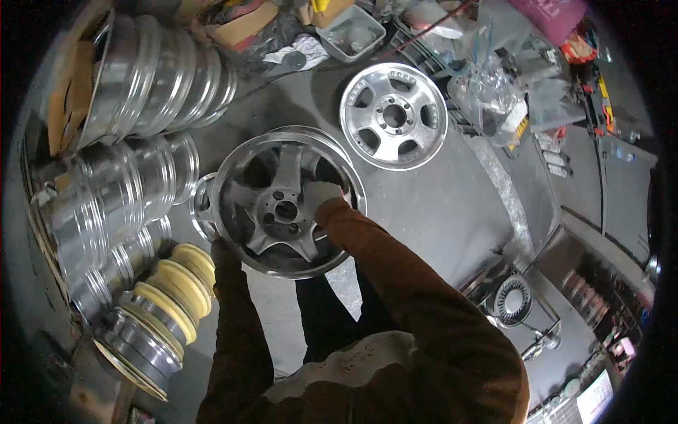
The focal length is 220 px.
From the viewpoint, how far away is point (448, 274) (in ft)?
4.056

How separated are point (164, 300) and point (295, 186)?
853 millimetres

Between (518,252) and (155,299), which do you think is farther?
(518,252)

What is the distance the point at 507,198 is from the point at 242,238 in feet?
4.622

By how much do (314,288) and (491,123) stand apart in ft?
3.443

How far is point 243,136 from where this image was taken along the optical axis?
97.8 cm

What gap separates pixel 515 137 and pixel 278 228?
124.0 centimetres

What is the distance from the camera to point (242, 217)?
0.627m

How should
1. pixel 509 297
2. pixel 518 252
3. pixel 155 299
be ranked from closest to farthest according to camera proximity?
pixel 155 299 → pixel 509 297 → pixel 518 252

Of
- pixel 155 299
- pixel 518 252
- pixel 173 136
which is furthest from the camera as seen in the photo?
pixel 518 252

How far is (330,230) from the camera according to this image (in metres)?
0.429

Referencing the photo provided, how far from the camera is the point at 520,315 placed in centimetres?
87.7

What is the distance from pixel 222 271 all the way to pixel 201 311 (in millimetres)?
784

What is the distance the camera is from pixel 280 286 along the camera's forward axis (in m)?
1.340

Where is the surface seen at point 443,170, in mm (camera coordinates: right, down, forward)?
(576, -242, 1014)

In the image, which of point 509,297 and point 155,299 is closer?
point 155,299

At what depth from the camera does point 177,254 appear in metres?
1.056

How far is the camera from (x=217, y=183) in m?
0.494

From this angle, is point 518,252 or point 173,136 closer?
point 173,136

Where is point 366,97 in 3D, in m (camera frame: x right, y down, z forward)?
(0.154, -0.568, 0.911)

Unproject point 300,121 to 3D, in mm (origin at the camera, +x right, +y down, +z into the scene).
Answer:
(-158, -446, 938)

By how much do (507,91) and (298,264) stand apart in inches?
45.98

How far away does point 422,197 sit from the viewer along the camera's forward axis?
3.539ft
